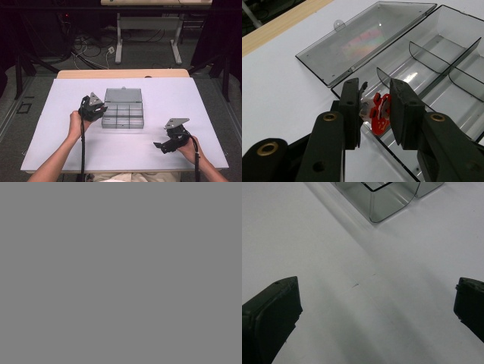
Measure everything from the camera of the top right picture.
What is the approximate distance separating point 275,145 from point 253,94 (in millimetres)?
216

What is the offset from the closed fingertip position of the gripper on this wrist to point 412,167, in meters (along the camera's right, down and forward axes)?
(0.038, 0.072, 0.047)

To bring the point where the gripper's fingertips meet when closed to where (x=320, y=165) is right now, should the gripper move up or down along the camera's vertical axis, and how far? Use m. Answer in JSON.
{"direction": "down", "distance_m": 0.021}

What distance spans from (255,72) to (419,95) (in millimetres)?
248

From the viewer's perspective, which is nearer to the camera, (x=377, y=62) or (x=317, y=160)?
(x=317, y=160)

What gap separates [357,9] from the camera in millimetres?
311

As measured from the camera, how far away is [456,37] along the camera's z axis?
22.6cm

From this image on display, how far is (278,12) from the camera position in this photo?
1.570m

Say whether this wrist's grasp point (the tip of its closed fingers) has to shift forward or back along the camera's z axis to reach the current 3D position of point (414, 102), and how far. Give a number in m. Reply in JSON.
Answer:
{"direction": "back", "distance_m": 0.034}

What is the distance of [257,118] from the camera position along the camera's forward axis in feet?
0.698

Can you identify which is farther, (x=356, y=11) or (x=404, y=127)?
(x=356, y=11)

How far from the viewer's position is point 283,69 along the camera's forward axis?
0.254 metres

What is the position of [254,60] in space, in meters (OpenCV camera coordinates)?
(-0.183, -0.052, 0.275)

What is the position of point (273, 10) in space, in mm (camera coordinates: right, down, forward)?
(-881, -793, 1603)

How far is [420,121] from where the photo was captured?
0.077 metres

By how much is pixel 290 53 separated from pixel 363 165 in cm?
21.2

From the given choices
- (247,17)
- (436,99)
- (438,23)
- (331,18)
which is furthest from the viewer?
(247,17)

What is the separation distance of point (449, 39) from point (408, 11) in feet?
0.308

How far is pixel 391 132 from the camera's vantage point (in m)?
0.179

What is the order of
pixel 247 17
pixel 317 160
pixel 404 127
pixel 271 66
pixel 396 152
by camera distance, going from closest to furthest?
pixel 317 160, pixel 404 127, pixel 396 152, pixel 271 66, pixel 247 17

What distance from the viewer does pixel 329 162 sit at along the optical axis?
0.050 m

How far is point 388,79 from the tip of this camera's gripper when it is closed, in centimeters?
8.6

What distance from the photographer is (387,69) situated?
225 millimetres

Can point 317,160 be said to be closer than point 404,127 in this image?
Yes

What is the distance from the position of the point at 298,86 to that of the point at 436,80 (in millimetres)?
180

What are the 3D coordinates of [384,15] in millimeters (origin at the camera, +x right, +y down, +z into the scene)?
(38, -133, 288)

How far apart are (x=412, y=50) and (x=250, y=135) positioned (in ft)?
0.767
